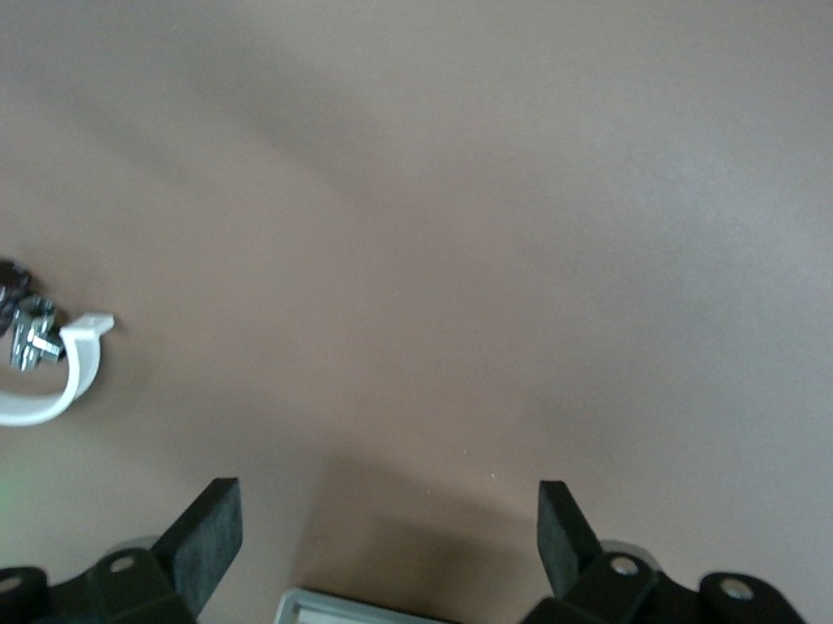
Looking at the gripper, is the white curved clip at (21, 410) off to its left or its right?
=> I'd say left.
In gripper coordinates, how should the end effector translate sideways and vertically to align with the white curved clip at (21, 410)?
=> Shift 31.7 cm to the left and 3.5 cm down.
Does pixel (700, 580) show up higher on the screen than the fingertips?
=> No.
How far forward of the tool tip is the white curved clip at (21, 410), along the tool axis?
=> I'd say 24.2 cm.
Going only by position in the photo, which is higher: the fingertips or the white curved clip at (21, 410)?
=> The white curved clip at (21, 410) is higher in the photo.
